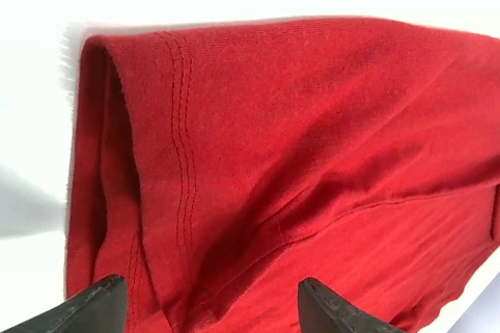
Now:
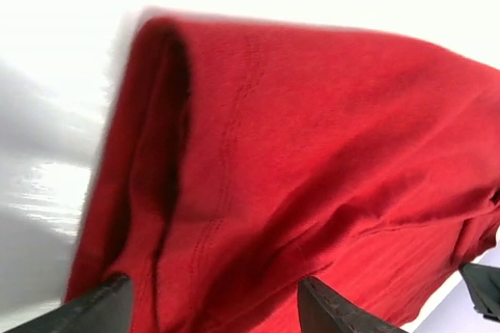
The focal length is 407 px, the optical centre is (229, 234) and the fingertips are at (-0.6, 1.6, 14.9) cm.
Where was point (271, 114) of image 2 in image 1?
[219, 103]
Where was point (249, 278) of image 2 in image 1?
[236, 253]
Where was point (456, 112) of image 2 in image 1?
[429, 81]
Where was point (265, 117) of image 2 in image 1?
[213, 106]
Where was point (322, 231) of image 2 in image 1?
[302, 206]
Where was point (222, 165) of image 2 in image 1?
[176, 152]
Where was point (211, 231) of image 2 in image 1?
[186, 211]
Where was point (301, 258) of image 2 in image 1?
[278, 232]
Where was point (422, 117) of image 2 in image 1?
[387, 90]
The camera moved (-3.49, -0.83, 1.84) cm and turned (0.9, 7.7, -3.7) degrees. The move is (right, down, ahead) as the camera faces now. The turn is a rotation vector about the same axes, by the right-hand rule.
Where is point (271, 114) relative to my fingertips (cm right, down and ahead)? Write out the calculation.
Same point in image 1: (219, 103)
Lens distortion: small
Corrected for the turn = (219, 103) rotated by (-0.9, -7.7, 3.7) degrees = (172, 106)
Disparity in x = 172 - 271 = -99 px
Pixels from centre = 172 - 229 = -57 px
Depth = (focal length * move right - pixels from centre * move ahead) / disparity = (407 * (-3.49) - (-57) * 1.84) / (-99) = (-1420.43 - (-104.88)) / (-99) = -1315.55 / (-99) = 13.3 cm
Right of the camera = (x - centre x) * depth / focal length = (271 - 229) * 13.3 / 407 = 1.4 cm
Down from the camera = (y - centre y) * depth / focal length = (114 - 234) * 13.3 / 407 = -3.9 cm
From the fingertips = (right, down, depth) - fingertips = (1.4, -3.9, 13.3) - (-0.6, 1.6, 14.9) = (2.0, -5.5, -1.6) cm
Would the fingertips close on that exact spot? no
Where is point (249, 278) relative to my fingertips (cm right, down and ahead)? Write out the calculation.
Same point in image 1: (236, 253)
Lens distortion: small
Corrected for the turn = (236, 253) rotated by (-0.9, -7.7, 3.7) degrees = (180, 258)
Disparity in x = 180 - 249 = -69 px
Pixels from centre = 180 - 229 = -49 px
Depth = (focal length * move right - pixels from centre * move ahead) / disparity = (407 * (-3.49) - (-49) * 1.84) / (-69) = (-1420.43 - (-90.16)) / (-69) = -1330.27 / (-69) = 19.3 cm
Right of the camera = (x - centre x) * depth / focal length = (249 - 229) * 19.3 / 407 = 0.9 cm
Down from the camera = (y - centre y) * depth / focal length = (278 - 234) * 19.3 / 407 = 2.1 cm
From the fingertips = (right, down, depth) - fingertips = (0.9, 2.1, 19.3) - (-0.6, 1.6, 14.9) = (1.5, 0.5, 4.4) cm
Would the fingertips close on that exact spot? no
